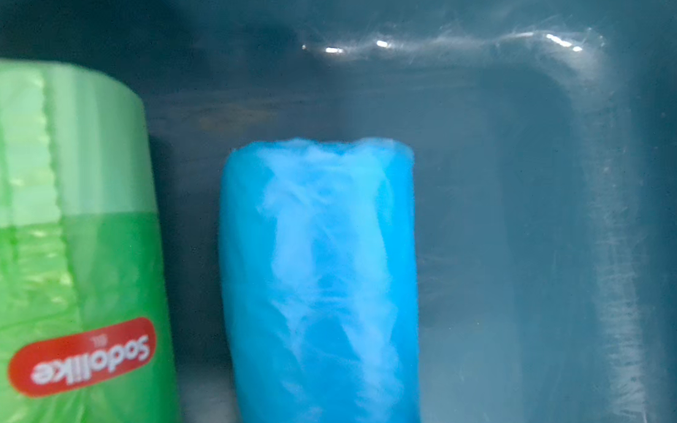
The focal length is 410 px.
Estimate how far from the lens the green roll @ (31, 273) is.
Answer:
The camera's distance to the green roll @ (31, 273) comes out to 6.7 cm.
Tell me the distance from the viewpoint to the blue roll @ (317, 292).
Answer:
The estimated depth of the blue roll @ (317, 292) from the camera is 7.8 cm.
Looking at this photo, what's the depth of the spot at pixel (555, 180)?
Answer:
Looking through the camera, the spot at pixel (555, 180) is about 14.2 cm away.
